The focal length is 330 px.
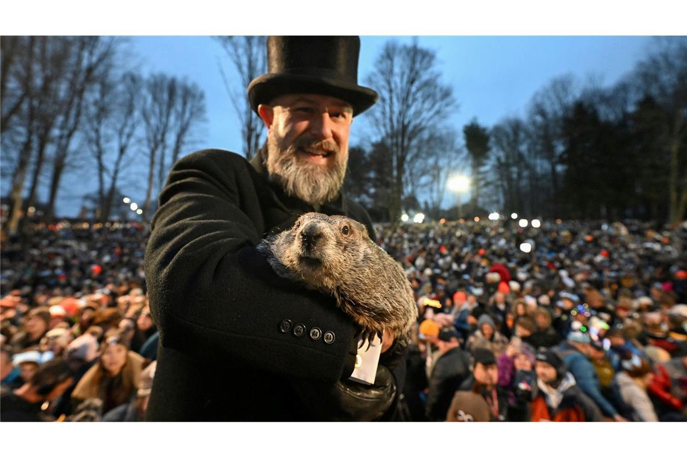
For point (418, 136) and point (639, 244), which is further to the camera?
point (639, 244)

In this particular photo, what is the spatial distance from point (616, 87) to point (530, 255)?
2.25m

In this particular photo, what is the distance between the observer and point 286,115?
128cm

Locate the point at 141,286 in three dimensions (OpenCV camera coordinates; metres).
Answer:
(-3.01, 0.86, 4.93)

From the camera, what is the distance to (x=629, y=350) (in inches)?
160

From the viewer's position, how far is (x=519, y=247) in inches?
171

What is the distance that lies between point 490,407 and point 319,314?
3813 mm

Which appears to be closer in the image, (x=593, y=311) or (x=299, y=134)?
(x=299, y=134)

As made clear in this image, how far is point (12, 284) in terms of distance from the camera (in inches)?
200

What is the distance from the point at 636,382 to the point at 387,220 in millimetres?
3797

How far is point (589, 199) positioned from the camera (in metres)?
4.25

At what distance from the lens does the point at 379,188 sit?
2.22 metres

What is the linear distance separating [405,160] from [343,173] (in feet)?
3.89

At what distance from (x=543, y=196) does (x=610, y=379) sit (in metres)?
2.26

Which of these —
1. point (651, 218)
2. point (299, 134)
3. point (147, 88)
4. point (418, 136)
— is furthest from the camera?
point (651, 218)

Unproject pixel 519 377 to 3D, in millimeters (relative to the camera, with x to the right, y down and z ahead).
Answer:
(2105, 1780, 3951)

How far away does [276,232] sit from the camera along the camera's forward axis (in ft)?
3.88

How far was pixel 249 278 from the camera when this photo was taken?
0.88m

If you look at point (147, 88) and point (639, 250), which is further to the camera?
point (639, 250)

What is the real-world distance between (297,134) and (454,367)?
369 cm

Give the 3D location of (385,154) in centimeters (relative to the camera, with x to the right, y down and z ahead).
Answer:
(30, -53, 237)

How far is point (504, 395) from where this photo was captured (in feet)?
12.7

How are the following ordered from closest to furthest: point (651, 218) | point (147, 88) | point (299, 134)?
point (299, 134) → point (147, 88) → point (651, 218)
